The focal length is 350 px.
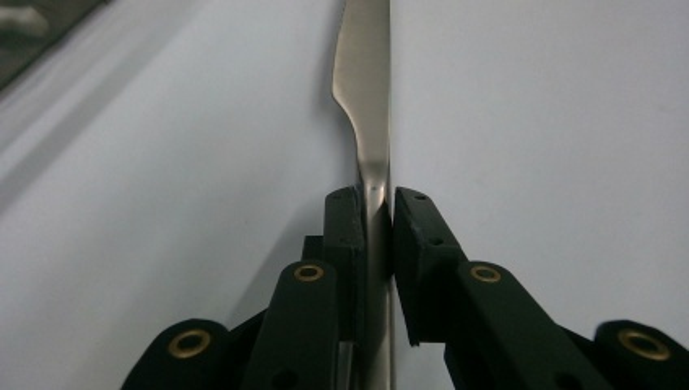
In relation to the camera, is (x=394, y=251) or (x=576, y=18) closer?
(x=394, y=251)

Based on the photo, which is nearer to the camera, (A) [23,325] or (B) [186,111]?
(A) [23,325]

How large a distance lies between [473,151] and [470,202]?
2.1 cm

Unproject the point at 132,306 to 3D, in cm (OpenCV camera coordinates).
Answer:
(-6.4, 3.3, 10.5)

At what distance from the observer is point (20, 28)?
0.12m

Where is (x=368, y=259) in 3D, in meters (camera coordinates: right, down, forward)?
(0.006, 0.017, 0.093)

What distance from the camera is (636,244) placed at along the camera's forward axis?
0.413 ft

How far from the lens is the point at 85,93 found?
0.13 metres

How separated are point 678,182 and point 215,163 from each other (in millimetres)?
176

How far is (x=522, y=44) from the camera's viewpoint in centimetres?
15.5

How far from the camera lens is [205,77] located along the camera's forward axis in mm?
135

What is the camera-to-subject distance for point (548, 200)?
5.07 inches

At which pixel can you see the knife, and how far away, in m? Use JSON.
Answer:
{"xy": [366, 98], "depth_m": 0.113}

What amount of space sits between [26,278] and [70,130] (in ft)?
0.17

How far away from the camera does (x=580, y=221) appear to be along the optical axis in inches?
5.00

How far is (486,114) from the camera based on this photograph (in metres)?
0.14

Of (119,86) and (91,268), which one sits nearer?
(91,268)
